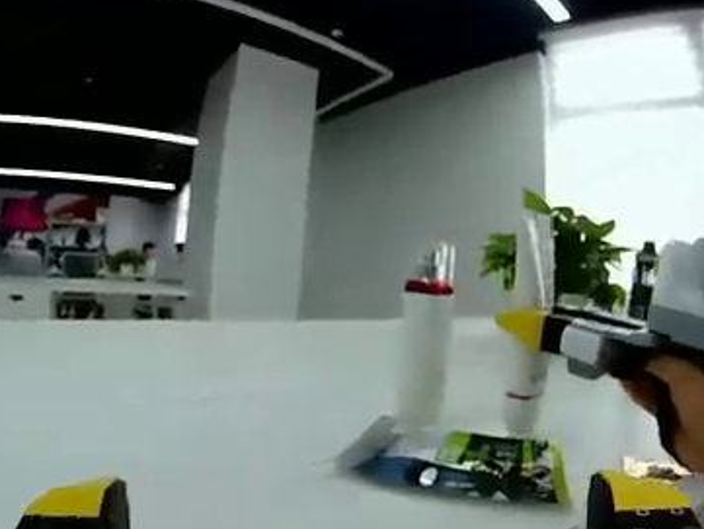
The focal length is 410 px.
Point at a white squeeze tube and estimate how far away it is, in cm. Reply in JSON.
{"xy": [430, 289], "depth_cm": 35.7}
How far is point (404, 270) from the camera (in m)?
3.183
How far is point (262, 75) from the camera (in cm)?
272.4
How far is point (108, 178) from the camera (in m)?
4.483
